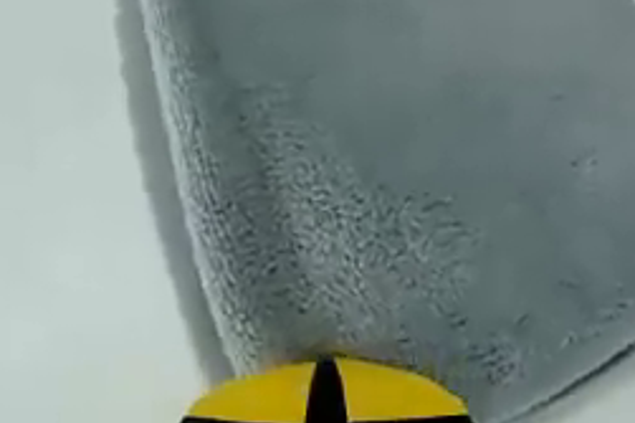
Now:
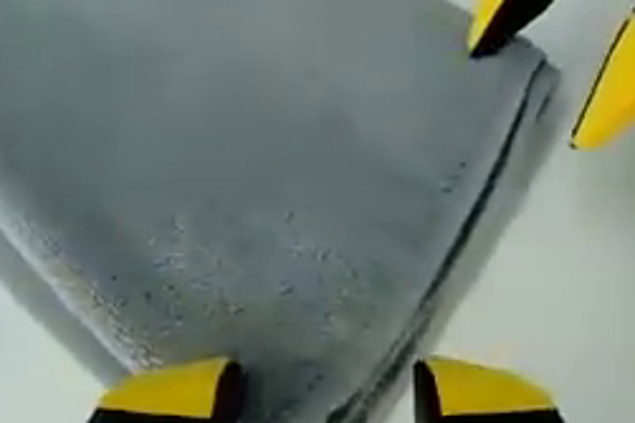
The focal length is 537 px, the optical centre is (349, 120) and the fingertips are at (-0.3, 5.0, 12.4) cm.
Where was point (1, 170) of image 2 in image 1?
[198, 59]
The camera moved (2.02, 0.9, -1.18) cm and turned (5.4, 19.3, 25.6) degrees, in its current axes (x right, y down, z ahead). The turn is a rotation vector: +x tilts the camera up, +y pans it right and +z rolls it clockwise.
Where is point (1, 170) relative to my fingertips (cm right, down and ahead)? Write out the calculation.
Match in image 1: (198, 59)
Lens distortion: too large to triangulate
Estimated depth ≈ 14.6 cm
Right of the camera ≈ -11.2 cm
Down from the camera ≈ 1.6 cm
From the fingertips = (right, down, depth) − fingertips = (-11.2, 1.6, 14.6) − (-0.3, 5.0, 12.4) = (-10.9, -3.4, 2.2) cm
Between the fingers? no
